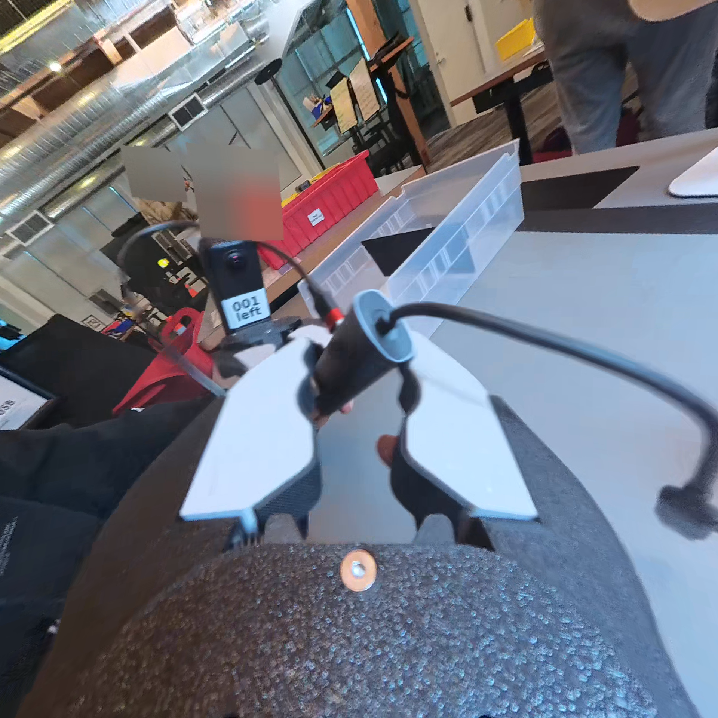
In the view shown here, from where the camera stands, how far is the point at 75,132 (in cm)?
387.5

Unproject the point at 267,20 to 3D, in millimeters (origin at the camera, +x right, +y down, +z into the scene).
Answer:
(-1215, -4513, 4019)

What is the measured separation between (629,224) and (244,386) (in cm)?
42.0

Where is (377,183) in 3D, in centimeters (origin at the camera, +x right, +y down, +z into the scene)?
(6.0, -56.2, 96.4)

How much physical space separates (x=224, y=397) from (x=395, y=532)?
192mm

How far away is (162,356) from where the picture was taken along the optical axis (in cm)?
109.4

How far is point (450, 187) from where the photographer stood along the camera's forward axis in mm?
483

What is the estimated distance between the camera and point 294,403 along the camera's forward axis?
0.295 ft

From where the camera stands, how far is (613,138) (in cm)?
101.5

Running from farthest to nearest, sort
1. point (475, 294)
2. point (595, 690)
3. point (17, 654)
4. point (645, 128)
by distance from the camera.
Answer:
point (645, 128) > point (475, 294) > point (17, 654) > point (595, 690)

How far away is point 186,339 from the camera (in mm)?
1058

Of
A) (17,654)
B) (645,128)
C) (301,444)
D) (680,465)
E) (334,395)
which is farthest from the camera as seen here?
(645,128)

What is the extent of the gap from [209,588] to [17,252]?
7.176m

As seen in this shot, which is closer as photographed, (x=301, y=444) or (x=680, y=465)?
(x=301, y=444)

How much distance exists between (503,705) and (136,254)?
14.089 ft

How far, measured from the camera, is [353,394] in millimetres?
128

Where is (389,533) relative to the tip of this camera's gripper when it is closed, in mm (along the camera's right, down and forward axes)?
(23, 141, 85)

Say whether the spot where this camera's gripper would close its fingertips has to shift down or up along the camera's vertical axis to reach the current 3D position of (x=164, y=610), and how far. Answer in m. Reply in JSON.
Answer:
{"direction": "down", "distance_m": 0.046}

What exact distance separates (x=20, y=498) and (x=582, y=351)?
0.471 metres

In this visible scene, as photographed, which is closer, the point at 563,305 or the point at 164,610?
the point at 164,610

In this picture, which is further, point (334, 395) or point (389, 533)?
point (389, 533)

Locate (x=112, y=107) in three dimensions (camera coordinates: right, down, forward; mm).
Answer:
(-3219, -3293, 3938)

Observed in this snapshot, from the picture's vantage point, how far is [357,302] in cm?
10.3

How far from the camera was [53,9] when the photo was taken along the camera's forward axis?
86.25 inches

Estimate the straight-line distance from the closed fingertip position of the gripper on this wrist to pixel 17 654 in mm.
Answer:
315

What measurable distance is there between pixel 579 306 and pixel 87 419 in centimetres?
105.2

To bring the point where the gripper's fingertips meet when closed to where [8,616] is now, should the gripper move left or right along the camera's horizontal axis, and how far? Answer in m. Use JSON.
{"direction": "left", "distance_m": 0.249}
